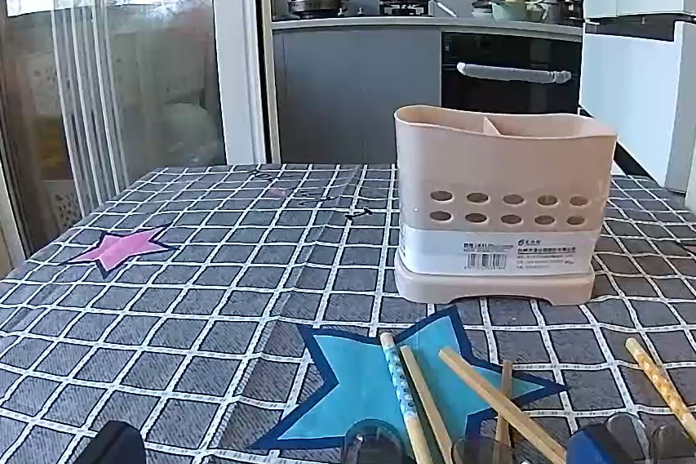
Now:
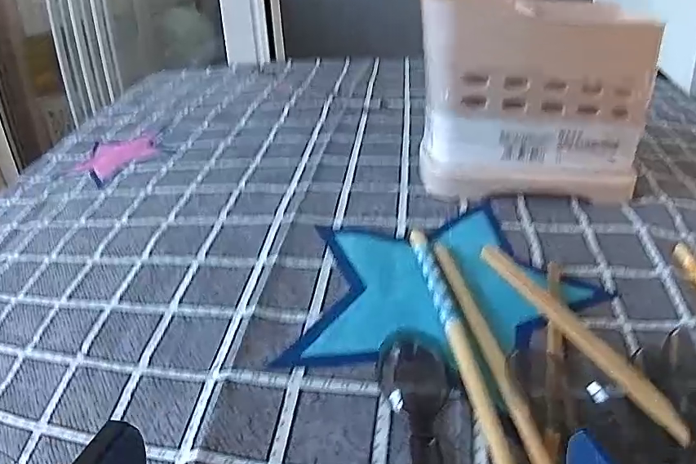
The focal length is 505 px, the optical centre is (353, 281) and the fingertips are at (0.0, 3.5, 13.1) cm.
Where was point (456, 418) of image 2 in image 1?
out of view
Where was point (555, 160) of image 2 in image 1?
[516, 266]
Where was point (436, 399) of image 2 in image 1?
out of view
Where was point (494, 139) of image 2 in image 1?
[460, 249]
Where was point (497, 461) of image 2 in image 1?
out of view
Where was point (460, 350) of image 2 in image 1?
[416, 437]
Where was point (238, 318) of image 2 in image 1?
[225, 404]
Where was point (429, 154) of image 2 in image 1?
[402, 262]
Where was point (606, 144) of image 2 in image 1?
[563, 249]
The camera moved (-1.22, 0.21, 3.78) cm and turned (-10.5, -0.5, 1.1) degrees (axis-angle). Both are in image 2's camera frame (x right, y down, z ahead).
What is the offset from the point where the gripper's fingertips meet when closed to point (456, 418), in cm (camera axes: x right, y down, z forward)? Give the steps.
Same point in image 1: out of view, so can't triangulate
Depth by eye ≈ 19.6 cm
Right of the camera ≈ 4.2 cm
Down from the camera ≈ 5.5 cm
From the fingertips = (right, down, depth) - fingertips = (4.2, 5.5, 19.6) - (0.0, 3.5, 13.1) = (4.2, 2.0, 6.5) cm
Would the fingertips close on that exact spot? no
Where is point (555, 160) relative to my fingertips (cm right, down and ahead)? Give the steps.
Same point in image 1: (516, 266)
Lens distortion: too large to triangulate
Depth by eye ≈ 30.5 cm
Right of the camera ≈ 13.2 cm
Down from the camera ≈ -7.9 cm
From the fingertips = (right, down, depth) - fingertips = (13.2, -7.9, 30.5) - (0.0, 3.5, 13.1) = (13.2, -11.4, 17.4) cm
Would the fingertips close on that exact spot? no
